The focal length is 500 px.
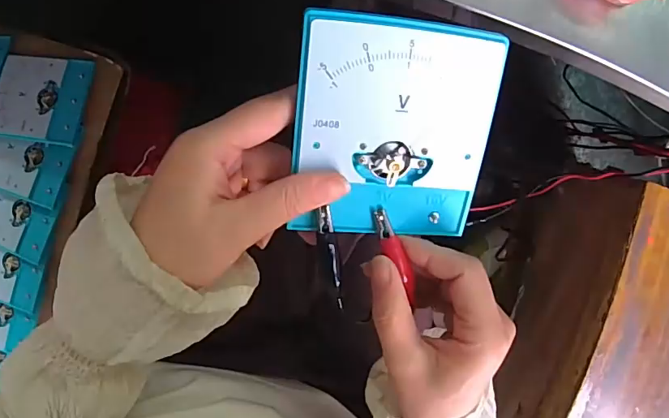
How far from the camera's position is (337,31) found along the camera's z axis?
0.687ft

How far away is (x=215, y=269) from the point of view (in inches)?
8.91

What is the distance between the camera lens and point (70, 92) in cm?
46.5

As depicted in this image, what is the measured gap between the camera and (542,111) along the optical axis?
104.8 cm

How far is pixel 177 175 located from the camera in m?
0.22

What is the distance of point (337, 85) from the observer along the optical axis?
222 millimetres

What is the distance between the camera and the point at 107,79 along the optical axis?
493mm

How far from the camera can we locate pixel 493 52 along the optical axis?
0.724 ft
